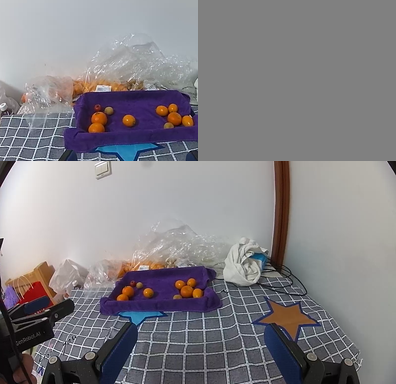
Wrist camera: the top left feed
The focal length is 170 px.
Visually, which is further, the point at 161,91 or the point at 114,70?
the point at 114,70

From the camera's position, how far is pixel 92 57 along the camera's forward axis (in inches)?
25.93

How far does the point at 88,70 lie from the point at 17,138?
1.168 feet

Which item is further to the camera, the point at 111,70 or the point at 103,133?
the point at 111,70

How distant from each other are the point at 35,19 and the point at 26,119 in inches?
14.84

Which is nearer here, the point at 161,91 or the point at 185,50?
the point at 161,91

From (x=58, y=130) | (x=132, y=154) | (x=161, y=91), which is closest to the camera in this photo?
(x=132, y=154)

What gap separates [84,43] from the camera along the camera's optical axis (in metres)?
0.639

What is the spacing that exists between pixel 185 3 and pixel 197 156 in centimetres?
64.9

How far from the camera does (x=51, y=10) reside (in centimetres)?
58.3

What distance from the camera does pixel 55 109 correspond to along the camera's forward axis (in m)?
0.519

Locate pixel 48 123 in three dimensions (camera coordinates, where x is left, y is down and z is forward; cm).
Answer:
(15.7, 12.5, 47.5)

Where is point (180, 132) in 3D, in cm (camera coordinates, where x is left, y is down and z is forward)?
(-20.2, 12.7, 36.1)

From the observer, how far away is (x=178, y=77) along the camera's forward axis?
2.040 ft

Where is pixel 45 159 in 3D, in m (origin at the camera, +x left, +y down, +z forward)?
(0.134, 0.179, 0.345)

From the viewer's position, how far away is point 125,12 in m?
0.583

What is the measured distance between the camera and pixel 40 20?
0.599 metres

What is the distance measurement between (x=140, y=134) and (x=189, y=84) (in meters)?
0.390

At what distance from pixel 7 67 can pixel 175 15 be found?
0.751 metres

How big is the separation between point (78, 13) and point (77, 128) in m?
0.421

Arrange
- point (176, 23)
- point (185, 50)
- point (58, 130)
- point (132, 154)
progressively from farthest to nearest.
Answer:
point (185, 50)
point (176, 23)
point (58, 130)
point (132, 154)

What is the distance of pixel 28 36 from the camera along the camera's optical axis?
62.6 centimetres

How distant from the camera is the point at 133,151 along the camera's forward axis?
1.165 feet
